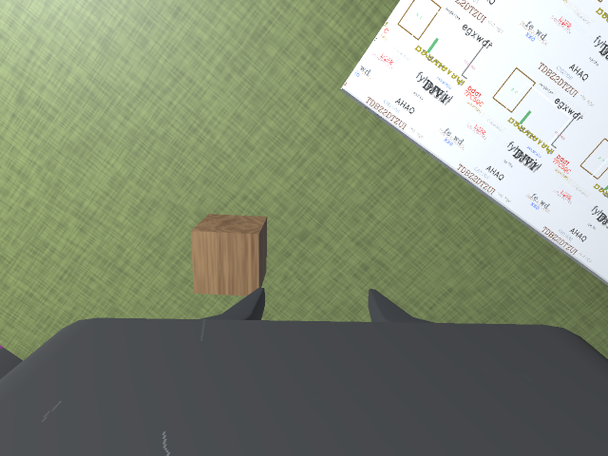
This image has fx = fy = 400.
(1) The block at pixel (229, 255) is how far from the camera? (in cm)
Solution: 19.5 cm
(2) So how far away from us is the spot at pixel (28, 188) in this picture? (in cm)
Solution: 22.3 cm
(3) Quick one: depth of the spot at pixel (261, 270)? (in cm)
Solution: 20.9 cm
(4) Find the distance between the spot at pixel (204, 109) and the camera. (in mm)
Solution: 208 mm
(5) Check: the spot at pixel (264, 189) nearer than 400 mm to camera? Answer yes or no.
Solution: Yes
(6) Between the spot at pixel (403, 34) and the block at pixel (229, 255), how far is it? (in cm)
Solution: 12.9 cm
